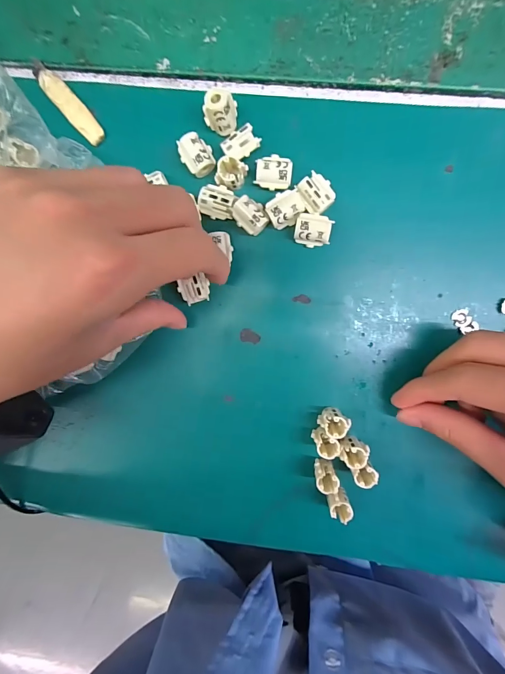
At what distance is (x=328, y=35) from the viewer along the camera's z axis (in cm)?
20.0

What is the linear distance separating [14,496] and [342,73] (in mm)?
370

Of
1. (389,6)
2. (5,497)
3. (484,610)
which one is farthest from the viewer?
(484,610)

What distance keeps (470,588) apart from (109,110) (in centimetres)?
59.1

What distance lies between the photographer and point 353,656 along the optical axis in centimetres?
23.8

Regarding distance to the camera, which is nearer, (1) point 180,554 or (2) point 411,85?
(2) point 411,85

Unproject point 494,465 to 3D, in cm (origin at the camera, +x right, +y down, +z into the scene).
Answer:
(12.5, 6.6, 17.2)

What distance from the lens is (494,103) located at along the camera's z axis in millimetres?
199

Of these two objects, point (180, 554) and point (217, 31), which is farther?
point (180, 554)

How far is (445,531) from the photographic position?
9.48 inches

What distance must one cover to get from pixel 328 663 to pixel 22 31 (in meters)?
0.47

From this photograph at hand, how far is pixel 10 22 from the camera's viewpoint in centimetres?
21.2

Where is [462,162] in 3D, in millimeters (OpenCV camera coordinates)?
(128, -106, 203)

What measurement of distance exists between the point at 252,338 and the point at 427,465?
6.02 inches

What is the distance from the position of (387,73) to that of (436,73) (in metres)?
0.03

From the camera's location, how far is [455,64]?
0.643 feet

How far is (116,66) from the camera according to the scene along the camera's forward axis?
21.1 centimetres

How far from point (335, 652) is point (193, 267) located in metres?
0.29

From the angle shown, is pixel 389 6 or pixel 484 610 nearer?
pixel 389 6

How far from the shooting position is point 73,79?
0.21 meters

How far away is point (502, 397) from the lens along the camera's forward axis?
0.513ft

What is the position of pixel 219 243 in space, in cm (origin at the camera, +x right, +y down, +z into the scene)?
(-2.1, -5.9, 20.9)

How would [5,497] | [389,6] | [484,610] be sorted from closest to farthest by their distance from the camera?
[389,6], [5,497], [484,610]
